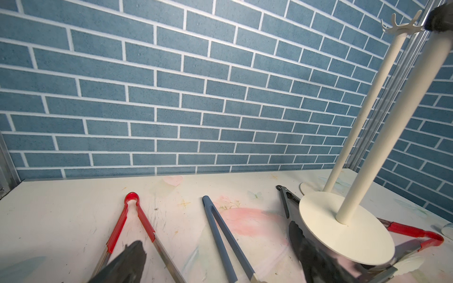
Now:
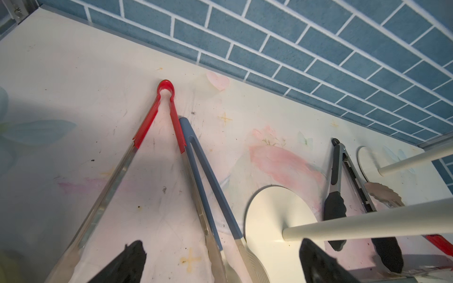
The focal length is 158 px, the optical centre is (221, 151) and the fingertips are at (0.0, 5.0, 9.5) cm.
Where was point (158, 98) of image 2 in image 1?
[125, 207]
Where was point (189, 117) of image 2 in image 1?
[153, 213]
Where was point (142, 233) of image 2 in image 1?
out of view
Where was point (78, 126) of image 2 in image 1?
[49, 257]
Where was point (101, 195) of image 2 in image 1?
out of view
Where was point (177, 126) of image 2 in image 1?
[145, 221]
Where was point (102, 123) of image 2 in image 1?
[73, 246]
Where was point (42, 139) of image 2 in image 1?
[11, 282]
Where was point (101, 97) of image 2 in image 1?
[72, 225]
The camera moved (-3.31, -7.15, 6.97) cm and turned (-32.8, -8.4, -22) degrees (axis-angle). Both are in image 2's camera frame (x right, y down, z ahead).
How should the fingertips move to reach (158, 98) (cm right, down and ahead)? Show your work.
In image 1: (125, 207)
Lens distortion: small, but non-square pixels can throw off triangulation
Depth ≈ 26.1 cm
Right of the camera ≈ -10.4 cm
Down from the camera ≈ -8.1 cm
From the fingertips = (right, down, depth) − fingertips = (-10.4, -8.1, 26.1) − (0.0, 5.0, 9.5) = (-10.4, -13.1, 16.6) cm
Between the fingers? no
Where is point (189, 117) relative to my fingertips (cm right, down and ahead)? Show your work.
In image 1: (153, 213)
Lens distortion: small, but non-square pixels can throw off triangulation
Depth ≈ 27.5 cm
Right of the camera ≈ -5.6 cm
Down from the camera ≈ -5.6 cm
From the fingertips = (right, down, depth) − fingertips = (-5.6, -5.6, 27.5) − (0.0, 5.0, 9.5) = (-5.6, -10.6, 18.0) cm
Between the fingers? no
